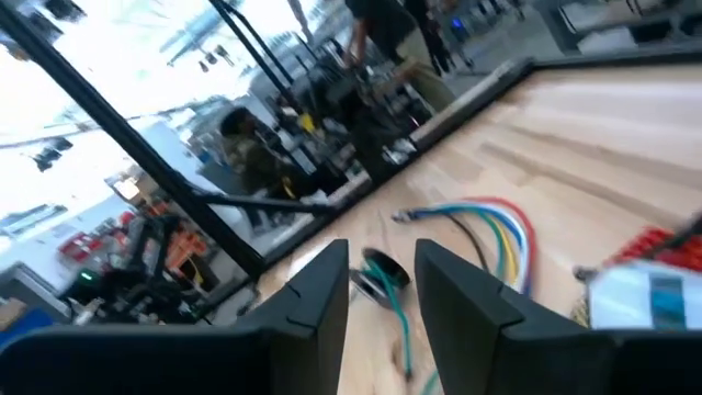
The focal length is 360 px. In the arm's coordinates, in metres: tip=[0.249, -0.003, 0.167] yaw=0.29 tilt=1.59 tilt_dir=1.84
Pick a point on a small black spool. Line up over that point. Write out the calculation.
Small black spool: pixel (369, 284)
Where the gripper would land: below the image
Error right in the image ≈ -0.100 m
Error up in the image ≈ 0.260 m
Image right, in the arm's axes = (cos(yaw), sin(yaw)) = (cos(0.29), sin(0.29)) = (0.958, 0.286)
Image up, in the arm's axes = (-sin(yaw), cos(yaw)) = (-0.286, 0.958)
Move = error right × image right + error up × image up = -0.100 × (0.958, 0.286) + 0.260 × (-0.286, 0.958) = (-0.170, 0.220) m
New position = tip + move = (0.249, -0.003) + (-0.170, 0.220) = (0.079, 0.217) m
Length of the move = √((-0.170)² + 0.220²) = 0.278 m
Lined up to begin with (within 0.02 m)? 0.278 ≥ 0.02, so no
